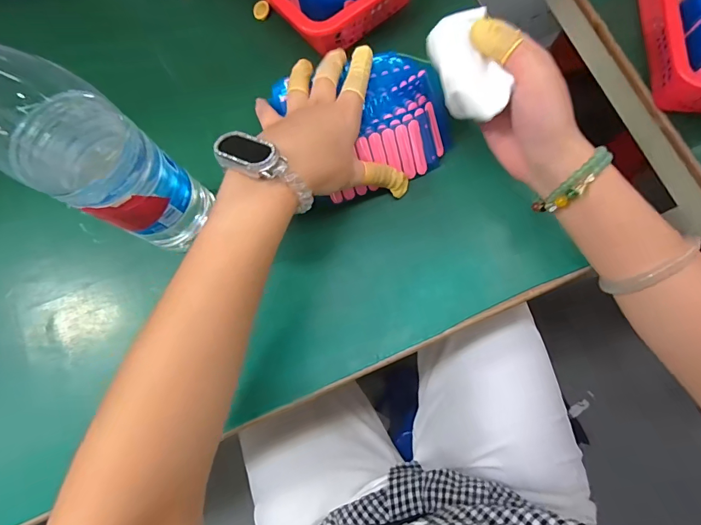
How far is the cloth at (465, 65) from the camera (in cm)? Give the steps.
Endpoints: (450, 14), (488, 121)
Actual size ≈ 8.3 cm
Apparent size = sqrt((488 - 450)^2 + (121 - 14)^2) = 114 px
Focal length ≈ 390 px
Depth = focal length * actual size / apparent size = 390 * 8.3 / 114 = 28.4 cm
